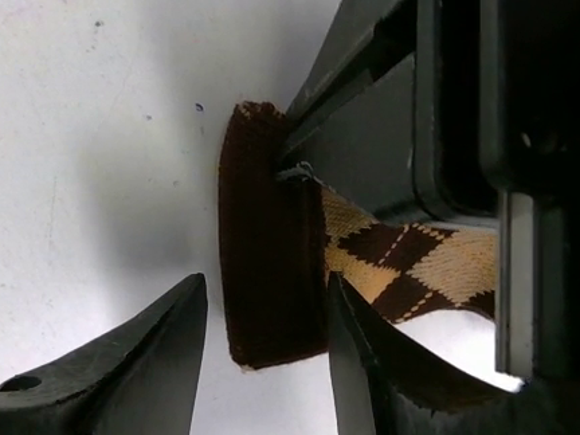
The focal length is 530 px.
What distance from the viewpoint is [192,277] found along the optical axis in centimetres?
14.1

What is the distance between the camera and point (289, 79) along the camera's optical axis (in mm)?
143

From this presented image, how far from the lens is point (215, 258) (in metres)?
0.159

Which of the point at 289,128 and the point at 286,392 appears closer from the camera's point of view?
the point at 289,128

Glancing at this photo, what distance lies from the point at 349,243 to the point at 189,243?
48mm

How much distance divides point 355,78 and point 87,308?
103 millimetres

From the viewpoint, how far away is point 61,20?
0.118 metres

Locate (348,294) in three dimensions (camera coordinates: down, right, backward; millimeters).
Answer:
(18, 14, -126)

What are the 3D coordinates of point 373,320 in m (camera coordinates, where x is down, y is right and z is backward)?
(0.021, 0.017, -0.109)

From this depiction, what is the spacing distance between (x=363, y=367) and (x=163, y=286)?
0.287 feet

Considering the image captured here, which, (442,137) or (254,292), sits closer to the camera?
(442,137)

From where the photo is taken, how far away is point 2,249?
13.5 centimetres

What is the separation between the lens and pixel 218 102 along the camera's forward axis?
0.455 feet

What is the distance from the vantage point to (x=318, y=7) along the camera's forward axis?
0.450 ft

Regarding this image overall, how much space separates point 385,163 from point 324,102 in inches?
1.64

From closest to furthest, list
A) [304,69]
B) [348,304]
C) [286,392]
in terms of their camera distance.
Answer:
[348,304], [304,69], [286,392]

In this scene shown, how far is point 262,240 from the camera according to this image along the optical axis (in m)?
0.145

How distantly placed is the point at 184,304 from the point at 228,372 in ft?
0.228

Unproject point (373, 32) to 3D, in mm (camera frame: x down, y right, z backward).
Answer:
(-28, 13, -82)

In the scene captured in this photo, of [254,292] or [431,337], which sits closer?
[254,292]

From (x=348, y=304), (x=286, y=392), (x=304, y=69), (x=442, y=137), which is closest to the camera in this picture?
(x=442, y=137)

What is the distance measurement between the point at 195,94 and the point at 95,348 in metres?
0.071

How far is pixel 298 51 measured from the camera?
140 millimetres
